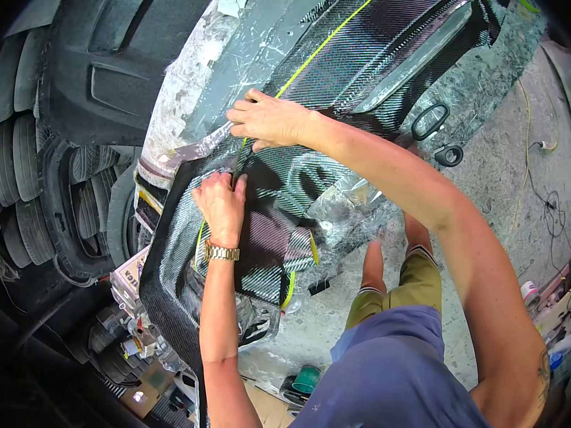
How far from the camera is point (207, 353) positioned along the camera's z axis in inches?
11.35

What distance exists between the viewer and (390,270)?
1.233m

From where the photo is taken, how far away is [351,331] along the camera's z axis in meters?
0.576

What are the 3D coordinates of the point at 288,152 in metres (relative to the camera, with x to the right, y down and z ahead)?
(0.005, -0.118, 0.410)

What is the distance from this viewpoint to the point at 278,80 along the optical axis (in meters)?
0.333

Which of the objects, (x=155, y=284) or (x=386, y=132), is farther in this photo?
(x=155, y=284)

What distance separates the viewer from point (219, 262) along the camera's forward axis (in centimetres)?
33.9

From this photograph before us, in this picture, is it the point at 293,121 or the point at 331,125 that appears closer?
the point at 331,125

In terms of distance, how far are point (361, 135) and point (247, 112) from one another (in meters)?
0.178

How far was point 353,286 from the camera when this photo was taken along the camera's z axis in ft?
4.523

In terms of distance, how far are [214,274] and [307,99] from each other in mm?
324

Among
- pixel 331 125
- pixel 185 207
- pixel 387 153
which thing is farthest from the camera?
pixel 185 207

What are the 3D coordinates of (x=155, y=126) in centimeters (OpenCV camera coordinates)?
(-39.0, -27.0, 54.5)

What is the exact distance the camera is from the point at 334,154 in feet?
0.906

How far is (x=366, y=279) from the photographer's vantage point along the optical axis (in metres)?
0.817

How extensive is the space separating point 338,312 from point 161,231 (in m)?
1.437

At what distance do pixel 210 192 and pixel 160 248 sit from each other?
243 millimetres

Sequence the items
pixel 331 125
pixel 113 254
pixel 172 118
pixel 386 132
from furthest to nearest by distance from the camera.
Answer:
1. pixel 113 254
2. pixel 172 118
3. pixel 386 132
4. pixel 331 125

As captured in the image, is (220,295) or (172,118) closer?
(220,295)

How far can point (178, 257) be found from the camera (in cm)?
49.1

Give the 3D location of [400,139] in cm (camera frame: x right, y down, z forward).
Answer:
(20.5, -13.4, 33.8)

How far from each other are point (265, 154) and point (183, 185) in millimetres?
178

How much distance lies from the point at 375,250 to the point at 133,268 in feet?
3.379
